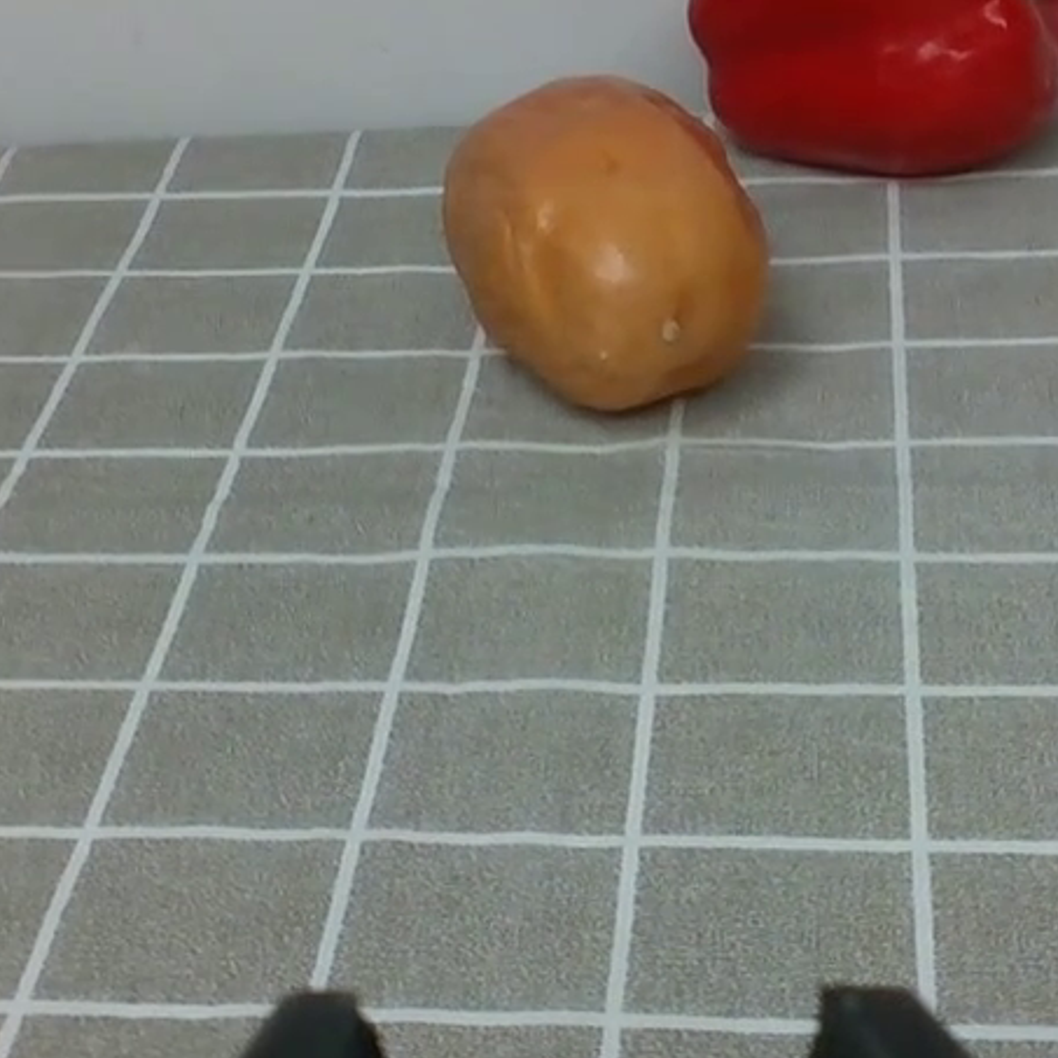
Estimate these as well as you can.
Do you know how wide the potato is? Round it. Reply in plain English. roughly 2 in
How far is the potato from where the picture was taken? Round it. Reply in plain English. 16 in.
